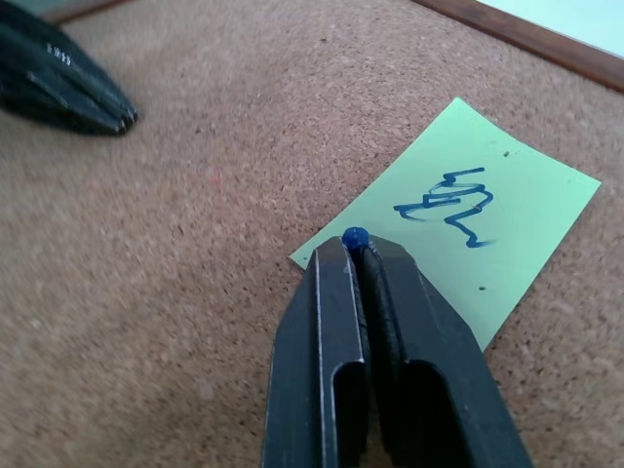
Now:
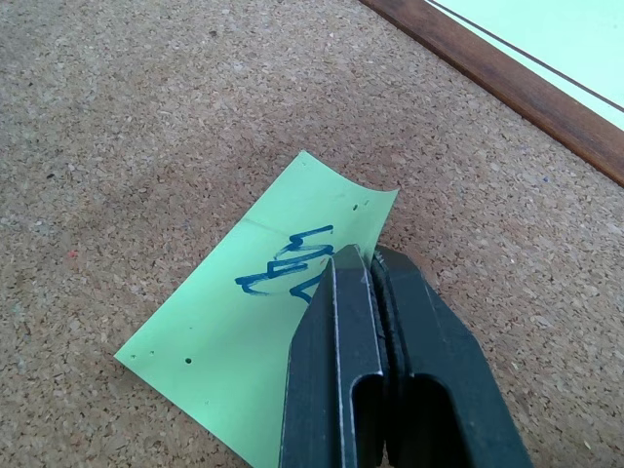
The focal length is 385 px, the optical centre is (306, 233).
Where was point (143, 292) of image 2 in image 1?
[274, 207]
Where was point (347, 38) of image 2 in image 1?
[436, 39]
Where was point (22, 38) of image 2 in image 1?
[177, 49]
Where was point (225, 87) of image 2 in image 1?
[335, 73]
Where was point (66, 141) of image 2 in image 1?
[210, 109]
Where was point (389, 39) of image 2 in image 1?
[473, 39]
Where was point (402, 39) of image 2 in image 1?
[484, 38]
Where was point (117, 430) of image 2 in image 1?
[254, 304]
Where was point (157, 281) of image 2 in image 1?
[285, 200]
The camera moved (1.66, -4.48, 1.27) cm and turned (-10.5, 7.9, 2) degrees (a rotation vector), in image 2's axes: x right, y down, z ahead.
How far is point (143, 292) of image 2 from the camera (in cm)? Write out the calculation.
Same point in image 1: (274, 207)
Lens distortion: small
Without the rotation = (274, 207) rotated by (10.5, -7.9, -2) degrees = (215, 135)
Parallax in y = 135 − 292 = -157 px
Pixels from centre = 135 − 233 = -98 px
Depth = (focal length × move down − pixels from centre × move ahead) ÷ parallax = (385 × (-4.48) − (-98) × 1.27) ÷ (-157) = (-1724.8 − (-124.46)) ÷ (-157) = -1600.34 ÷ (-157) = 10.2 cm
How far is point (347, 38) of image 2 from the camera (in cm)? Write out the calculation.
Same point in image 1: (436, 39)
Lens distortion: small
Without the rotation = (436, 39) rotated by (10.5, -7.9, -2) degrees = (382, -54)
Parallax in y = -54 − 38 = -92 px
Pixels from centre = -54 − 233 = -287 px
Depth = (focal length × move down − pixels from centre × move ahead) ÷ parallax = (385 × (-4.48) − (-287) × 1.27) ÷ (-92) = (-1724.8 − (-364.49)) ÷ (-92) = -1360.31 ÷ (-92) = 14.8 cm
